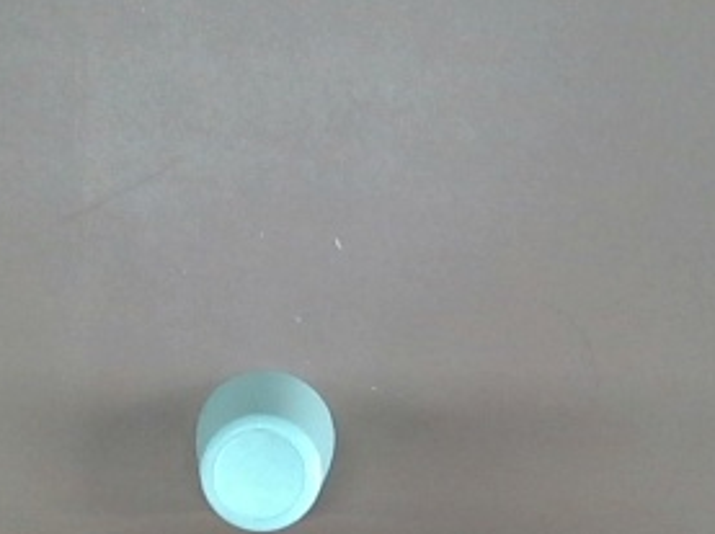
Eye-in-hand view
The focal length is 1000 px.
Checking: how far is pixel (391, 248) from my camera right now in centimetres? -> I'd say 54 centimetres.
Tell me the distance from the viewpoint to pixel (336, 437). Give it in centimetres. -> 54 centimetres.
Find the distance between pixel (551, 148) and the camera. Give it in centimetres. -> It's 54 centimetres away.
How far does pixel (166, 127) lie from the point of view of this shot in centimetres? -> About 53 centimetres from the camera.
